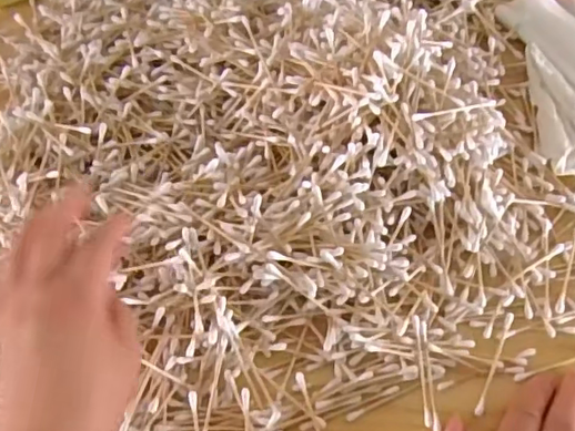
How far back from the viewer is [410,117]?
1.469 feet

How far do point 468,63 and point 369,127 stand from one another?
0.425ft

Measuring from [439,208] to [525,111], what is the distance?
143 mm

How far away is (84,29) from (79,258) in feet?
0.942

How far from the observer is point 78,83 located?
0.519m

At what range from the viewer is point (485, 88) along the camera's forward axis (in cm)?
52.0

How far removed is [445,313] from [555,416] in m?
0.095

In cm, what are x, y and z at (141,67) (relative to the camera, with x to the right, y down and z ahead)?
(-12.3, -12.5, 52.7)

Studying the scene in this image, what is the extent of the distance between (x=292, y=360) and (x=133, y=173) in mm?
186

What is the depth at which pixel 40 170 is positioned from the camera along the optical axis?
0.475m

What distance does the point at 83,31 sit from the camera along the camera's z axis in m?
0.550

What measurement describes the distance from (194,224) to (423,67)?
0.199 metres

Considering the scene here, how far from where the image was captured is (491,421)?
416mm

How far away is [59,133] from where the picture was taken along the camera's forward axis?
500 millimetres

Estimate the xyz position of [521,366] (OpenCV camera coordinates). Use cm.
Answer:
(15.9, 10.3, 43.3)

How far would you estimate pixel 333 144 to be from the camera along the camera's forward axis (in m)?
0.469

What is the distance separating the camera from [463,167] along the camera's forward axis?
17.99 inches

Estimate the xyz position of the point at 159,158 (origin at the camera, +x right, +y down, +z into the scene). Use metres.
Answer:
(-0.103, -0.045, 0.501)
